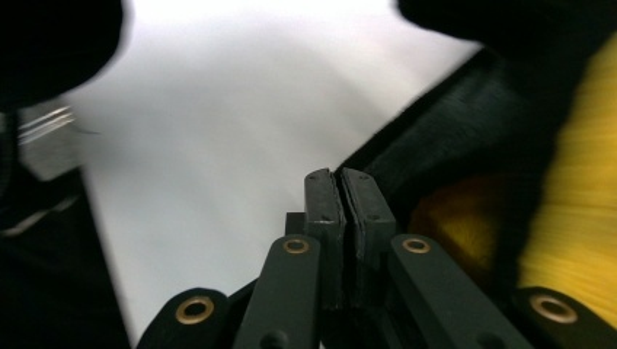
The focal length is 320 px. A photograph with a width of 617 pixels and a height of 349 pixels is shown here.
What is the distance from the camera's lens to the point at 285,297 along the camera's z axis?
0.056m

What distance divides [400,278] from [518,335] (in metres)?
0.023

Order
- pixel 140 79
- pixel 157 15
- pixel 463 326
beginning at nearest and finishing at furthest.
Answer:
pixel 463 326 → pixel 140 79 → pixel 157 15

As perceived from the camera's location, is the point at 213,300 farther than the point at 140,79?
No

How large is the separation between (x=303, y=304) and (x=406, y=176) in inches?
3.56

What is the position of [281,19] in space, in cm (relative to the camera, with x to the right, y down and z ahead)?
(-1.8, -10.7, 21.8)

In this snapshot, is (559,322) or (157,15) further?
(157,15)

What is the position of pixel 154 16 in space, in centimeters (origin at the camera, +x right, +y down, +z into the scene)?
(-11.4, -11.7, 23.3)

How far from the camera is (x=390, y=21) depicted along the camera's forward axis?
0.208 metres

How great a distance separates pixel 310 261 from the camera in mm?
65

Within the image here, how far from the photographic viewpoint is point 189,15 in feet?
0.753

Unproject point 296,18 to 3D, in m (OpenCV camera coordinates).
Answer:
(-0.008, -0.107, 0.217)

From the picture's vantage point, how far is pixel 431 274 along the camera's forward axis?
61mm

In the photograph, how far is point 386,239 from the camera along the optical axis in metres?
0.075

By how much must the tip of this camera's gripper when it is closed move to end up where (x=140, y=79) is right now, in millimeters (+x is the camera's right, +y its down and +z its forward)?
(-117, -68, 91)

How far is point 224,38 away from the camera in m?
0.216

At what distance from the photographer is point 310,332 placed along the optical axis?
0.162 feet

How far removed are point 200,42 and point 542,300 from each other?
227 mm

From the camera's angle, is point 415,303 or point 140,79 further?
point 140,79

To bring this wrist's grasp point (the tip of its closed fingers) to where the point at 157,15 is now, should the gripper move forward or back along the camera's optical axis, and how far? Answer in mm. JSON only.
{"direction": "forward", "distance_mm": 124}

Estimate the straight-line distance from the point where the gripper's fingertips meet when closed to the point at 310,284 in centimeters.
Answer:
5.5

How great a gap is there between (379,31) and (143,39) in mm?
164

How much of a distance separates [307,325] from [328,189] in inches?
1.75

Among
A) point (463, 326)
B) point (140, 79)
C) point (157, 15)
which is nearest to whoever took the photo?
point (463, 326)

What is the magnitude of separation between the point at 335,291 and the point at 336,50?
162 mm

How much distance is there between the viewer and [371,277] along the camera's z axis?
78mm

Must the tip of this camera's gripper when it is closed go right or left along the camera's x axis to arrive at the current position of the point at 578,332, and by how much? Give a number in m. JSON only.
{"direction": "right", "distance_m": 0.033}
